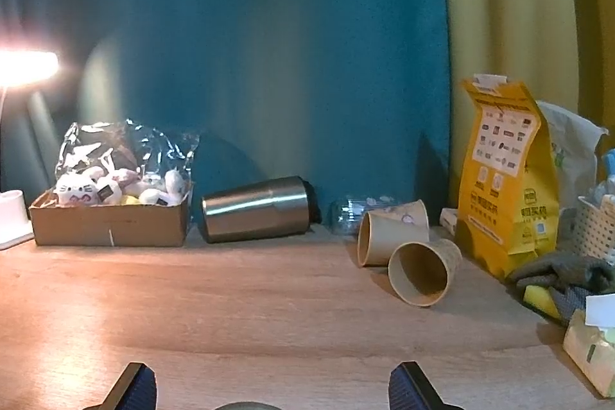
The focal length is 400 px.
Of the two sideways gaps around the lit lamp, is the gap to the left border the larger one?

no

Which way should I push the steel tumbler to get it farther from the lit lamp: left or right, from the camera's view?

right

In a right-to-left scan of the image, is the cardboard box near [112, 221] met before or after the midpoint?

after

